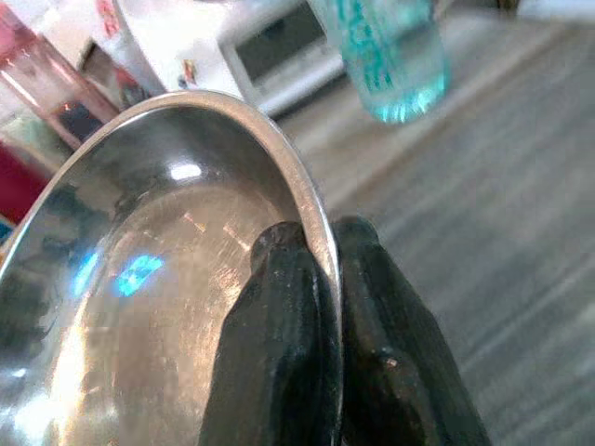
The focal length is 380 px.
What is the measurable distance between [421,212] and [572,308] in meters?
0.074

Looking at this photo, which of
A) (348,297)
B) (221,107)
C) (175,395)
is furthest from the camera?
(175,395)

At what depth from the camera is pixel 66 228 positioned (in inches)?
6.42

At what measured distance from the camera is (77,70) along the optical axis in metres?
0.472

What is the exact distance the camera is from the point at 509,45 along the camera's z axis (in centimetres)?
22.9

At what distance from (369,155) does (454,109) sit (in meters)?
0.054

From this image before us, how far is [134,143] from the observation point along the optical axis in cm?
14.9

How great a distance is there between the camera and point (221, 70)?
0.371m

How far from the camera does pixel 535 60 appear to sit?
0.206 m

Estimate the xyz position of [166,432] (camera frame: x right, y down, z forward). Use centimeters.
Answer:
(-4.7, 7.6, 13.4)

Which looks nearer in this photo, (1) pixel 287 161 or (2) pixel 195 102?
(1) pixel 287 161

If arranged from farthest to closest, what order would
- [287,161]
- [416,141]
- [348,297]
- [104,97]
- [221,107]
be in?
[104,97], [416,141], [221,107], [287,161], [348,297]

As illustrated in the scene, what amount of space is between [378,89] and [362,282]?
0.206 m

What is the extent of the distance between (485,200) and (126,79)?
1.749ft

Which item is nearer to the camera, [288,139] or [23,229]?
[288,139]

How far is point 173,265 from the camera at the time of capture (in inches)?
6.04

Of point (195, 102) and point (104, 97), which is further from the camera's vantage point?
point (104, 97)

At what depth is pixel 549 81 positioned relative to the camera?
18.9 cm

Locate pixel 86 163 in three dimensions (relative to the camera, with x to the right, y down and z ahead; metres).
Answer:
(-0.086, -0.023, 0.153)

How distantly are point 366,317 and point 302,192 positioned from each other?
0.032 meters

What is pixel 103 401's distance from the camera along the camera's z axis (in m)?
0.146

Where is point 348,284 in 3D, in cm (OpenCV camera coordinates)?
(0.9, 1.2, 6.9)

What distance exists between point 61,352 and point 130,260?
0.159 ft
